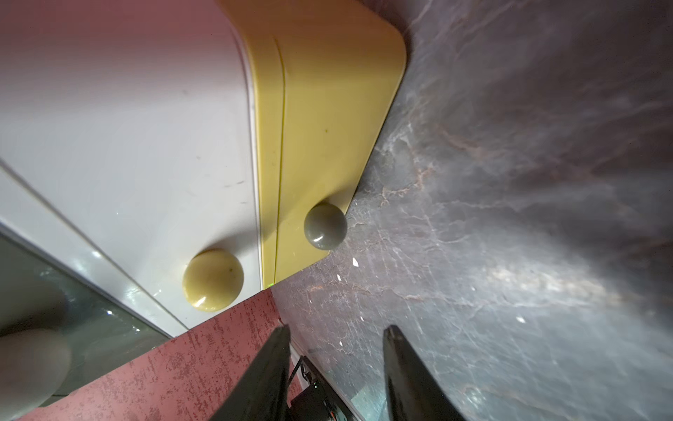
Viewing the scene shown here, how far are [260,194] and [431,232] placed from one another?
92 mm

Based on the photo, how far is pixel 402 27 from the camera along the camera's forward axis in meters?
0.107

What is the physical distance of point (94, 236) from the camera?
0.261 ft

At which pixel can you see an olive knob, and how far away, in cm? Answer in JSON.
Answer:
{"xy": [325, 226], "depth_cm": 14.5}

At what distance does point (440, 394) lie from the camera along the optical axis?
6.4 centimetres

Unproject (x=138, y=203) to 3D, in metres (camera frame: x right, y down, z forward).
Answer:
(-0.065, -0.001, 0.079)

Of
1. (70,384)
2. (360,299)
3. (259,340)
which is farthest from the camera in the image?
(259,340)

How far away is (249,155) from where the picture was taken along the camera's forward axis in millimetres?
91

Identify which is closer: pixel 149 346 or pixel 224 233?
pixel 224 233

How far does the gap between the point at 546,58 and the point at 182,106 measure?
0.109m

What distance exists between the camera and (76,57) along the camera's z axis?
51mm

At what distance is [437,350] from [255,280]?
0.135 metres

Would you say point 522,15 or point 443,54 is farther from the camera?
point 443,54

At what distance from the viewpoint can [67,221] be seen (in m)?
0.071

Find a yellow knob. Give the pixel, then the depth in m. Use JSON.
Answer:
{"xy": [213, 280], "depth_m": 0.112}

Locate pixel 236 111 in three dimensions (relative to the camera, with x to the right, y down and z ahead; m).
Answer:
(-0.031, -0.028, 0.076)

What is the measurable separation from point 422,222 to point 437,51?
0.254ft

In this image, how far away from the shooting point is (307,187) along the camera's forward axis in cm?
12.9

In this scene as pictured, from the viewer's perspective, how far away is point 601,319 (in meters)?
0.081

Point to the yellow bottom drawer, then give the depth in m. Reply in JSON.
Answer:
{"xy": [327, 109], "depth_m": 0.097}
